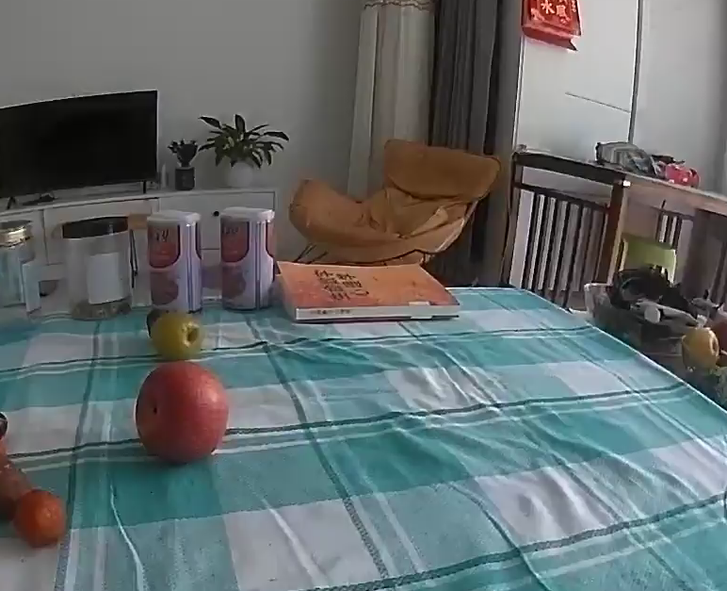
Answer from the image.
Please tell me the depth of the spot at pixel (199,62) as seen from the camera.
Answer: 2.81 metres.
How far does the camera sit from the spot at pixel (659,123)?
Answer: 2.82 metres.
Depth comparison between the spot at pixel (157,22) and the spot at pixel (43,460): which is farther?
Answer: The spot at pixel (157,22).
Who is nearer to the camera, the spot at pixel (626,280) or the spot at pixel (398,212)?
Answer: The spot at pixel (626,280).
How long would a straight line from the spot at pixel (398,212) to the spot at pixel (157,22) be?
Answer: 1.66 metres.
